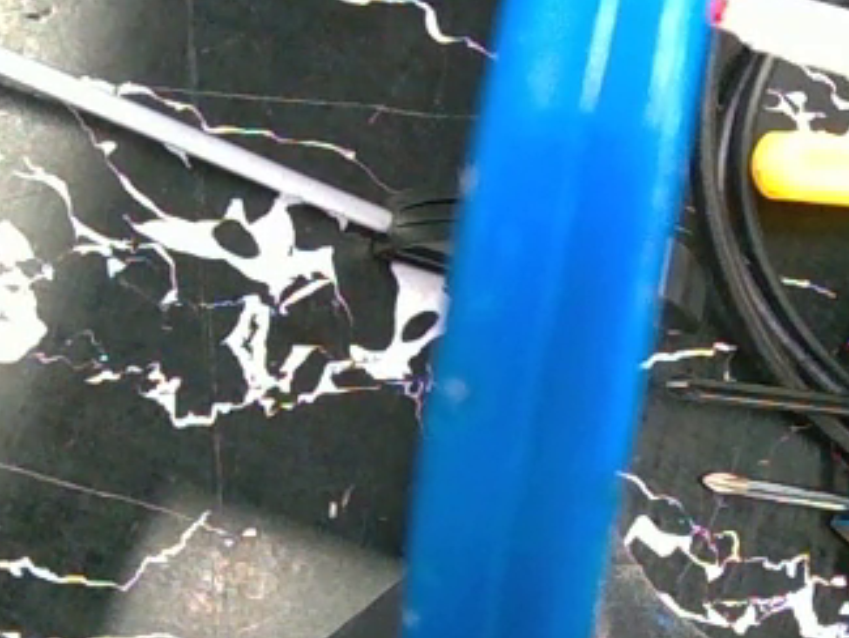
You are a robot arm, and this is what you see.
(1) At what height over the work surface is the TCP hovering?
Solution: approximately 0.093 m
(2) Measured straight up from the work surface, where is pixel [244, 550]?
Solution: approximately 0.000 m
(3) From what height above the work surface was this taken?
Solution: approximately 0.222 m
